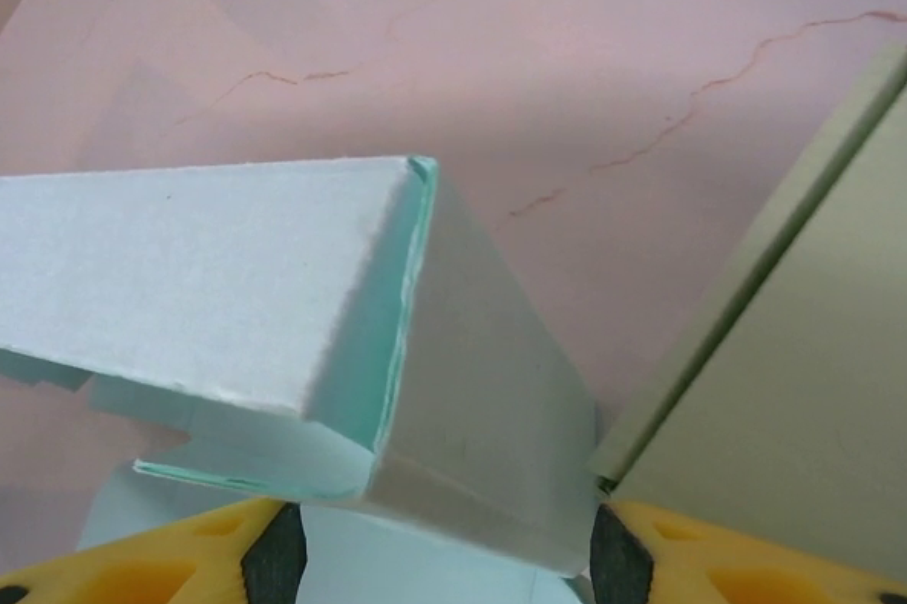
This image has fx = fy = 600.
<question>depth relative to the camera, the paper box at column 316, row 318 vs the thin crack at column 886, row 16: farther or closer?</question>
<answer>closer</answer>
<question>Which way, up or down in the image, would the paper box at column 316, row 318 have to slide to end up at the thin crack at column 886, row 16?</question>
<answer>up</answer>
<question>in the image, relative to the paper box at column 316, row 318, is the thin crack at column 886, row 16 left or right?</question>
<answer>right</answer>
